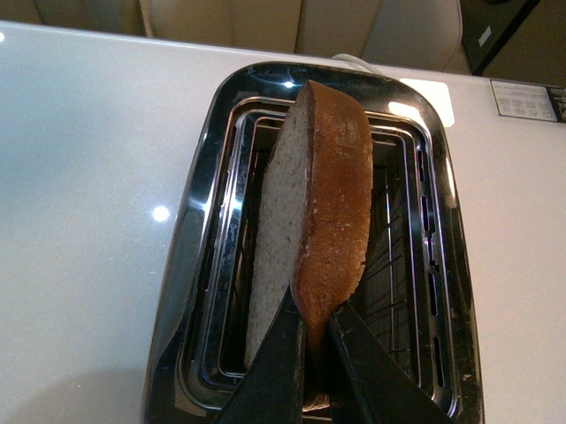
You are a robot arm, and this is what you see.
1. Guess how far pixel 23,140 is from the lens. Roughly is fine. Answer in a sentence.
Seen from the camera, pixel 23,140 lies at a depth of 41 cm.
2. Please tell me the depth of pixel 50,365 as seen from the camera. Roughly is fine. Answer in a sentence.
The picture puts pixel 50,365 at a depth of 31 cm.
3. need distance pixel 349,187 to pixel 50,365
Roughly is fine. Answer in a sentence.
The actual distance between pixel 349,187 and pixel 50,365 is close to 35 cm.
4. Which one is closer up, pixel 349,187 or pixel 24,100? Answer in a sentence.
Looking at pixel 349,187 and pixel 24,100, the camera sits closer to pixel 349,187.
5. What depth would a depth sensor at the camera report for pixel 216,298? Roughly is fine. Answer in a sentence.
In this image, the depth of pixel 216,298 is roughly 16 cm.
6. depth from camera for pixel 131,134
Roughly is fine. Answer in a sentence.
The distance between the lens and pixel 131,134 is 43 cm.
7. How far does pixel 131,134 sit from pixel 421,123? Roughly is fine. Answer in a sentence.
Measured in 3D, the distance from pixel 421,123 to pixel 131,134 is 34 cm.
